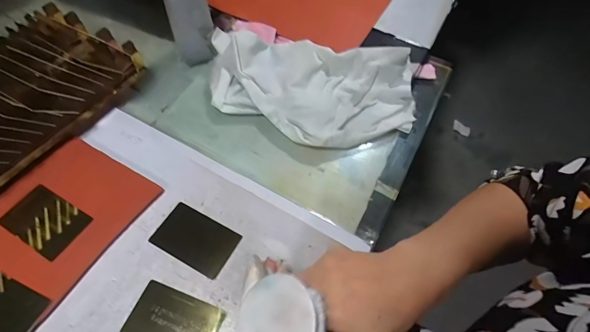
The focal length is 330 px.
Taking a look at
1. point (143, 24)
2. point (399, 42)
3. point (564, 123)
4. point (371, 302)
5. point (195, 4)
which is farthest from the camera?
point (564, 123)

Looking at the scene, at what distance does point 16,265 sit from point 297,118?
32.9 centimetres

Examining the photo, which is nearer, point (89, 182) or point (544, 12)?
point (89, 182)

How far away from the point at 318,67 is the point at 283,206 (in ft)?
0.689

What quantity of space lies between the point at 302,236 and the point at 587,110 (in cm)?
103.7

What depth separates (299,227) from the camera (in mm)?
363

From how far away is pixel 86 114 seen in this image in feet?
1.337

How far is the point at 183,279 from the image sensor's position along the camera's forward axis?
0.331 m

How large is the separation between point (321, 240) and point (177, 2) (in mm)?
351

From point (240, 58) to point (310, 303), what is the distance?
364 mm

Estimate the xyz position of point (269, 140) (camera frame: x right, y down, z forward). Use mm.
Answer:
(-33, -33, 432)

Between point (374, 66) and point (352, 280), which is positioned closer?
point (352, 280)

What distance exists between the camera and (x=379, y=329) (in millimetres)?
229

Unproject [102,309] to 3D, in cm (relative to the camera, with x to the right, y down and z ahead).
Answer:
(-18.1, 13.5, 31.3)

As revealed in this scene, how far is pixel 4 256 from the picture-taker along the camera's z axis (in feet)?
1.064

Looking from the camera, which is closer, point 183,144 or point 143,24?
point 183,144

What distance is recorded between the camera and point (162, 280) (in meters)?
0.330

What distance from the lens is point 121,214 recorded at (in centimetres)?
36.5

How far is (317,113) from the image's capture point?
429 mm

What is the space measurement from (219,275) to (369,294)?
0.165 metres

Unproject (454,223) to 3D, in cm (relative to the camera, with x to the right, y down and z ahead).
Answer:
(14.3, 5.2, 29.7)

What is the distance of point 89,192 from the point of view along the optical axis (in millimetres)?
375

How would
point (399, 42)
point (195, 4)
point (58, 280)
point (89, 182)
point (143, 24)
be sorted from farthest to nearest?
point (143, 24), point (399, 42), point (195, 4), point (89, 182), point (58, 280)
